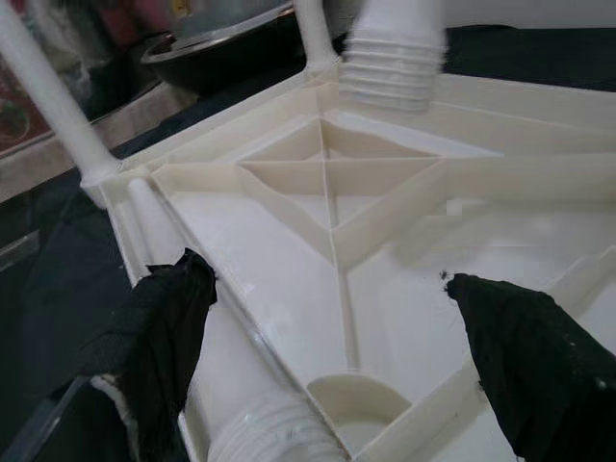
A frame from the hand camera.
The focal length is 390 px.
Q1. How much distance lies between the unfilled round socket near (346, 399) and the spot at (107, 222), point to point, in millimetres? Reply in plain English.
A1. Taking depth into account, the unfilled round socket near (346, 399) and the spot at (107, 222) are 355mm apart.

Q2. Between the unfilled round socket near (346, 399) and the spot at (247, 253), what's closest to the camera? Reply in plain English.
A2. Measured from the camera, the closer of the unfilled round socket near (346, 399) and the spot at (247, 253) is the unfilled round socket near (346, 399).

Q3. So how far is the spot at (427, 431) from the spot at (25, 126), in millimetres? Reply in plain English.
A3. The distance of the spot at (427, 431) from the spot at (25, 126) is about 985mm.

Q4. The spot at (89, 250) and the spot at (405, 361): which of them is farther from the lens? Reply in plain English.
A4. From the camera's viewpoint, the farther of the spot at (89, 250) and the spot at (405, 361) is the spot at (89, 250).

Q5. Is the spot at (427, 431) nearer than 350mm to the camera or not? Reply YES or NO.
A5. YES

Q6. How far back from the lens is the spot at (273, 301), in millimetres? Reply in plain English.
A6. The range from the camera to the spot at (273, 301) is 242mm.

